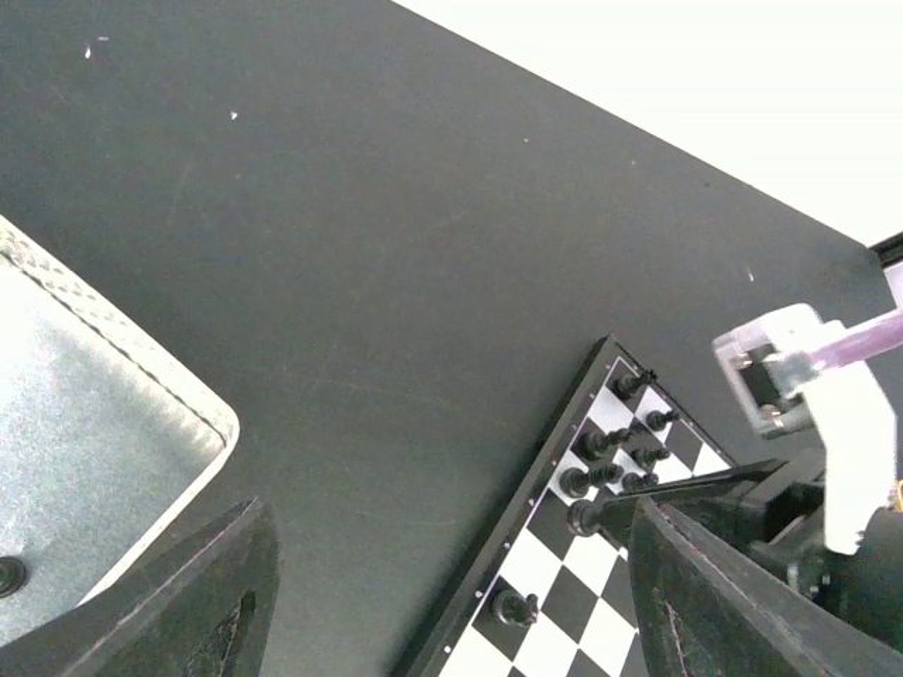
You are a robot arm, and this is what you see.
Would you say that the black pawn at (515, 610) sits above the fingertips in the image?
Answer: No
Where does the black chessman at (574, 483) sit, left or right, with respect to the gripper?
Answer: Right
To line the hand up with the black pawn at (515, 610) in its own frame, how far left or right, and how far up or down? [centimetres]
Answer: 3.0 cm to the right and 18.5 cm down
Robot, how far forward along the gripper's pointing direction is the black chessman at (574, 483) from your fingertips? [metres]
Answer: 0.198 m
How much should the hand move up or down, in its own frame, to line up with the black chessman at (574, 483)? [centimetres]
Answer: 15.3 cm down
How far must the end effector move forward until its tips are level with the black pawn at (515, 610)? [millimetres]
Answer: 133 mm
